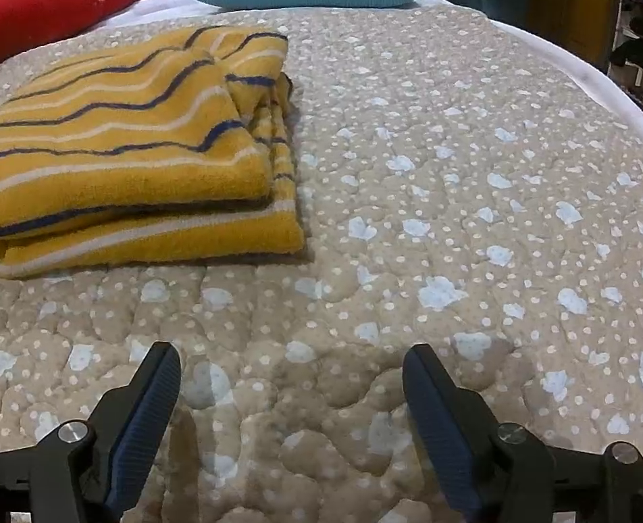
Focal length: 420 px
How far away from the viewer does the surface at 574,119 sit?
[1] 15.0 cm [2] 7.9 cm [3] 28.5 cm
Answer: 3
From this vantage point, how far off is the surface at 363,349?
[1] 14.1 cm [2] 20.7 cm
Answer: 1
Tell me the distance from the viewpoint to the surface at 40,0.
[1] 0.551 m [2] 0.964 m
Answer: 1
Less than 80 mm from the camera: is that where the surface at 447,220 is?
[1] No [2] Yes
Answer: 1
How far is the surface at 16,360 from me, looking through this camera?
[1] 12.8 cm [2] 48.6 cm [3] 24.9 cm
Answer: 1
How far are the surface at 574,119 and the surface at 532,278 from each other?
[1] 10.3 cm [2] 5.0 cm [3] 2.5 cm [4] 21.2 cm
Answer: 4
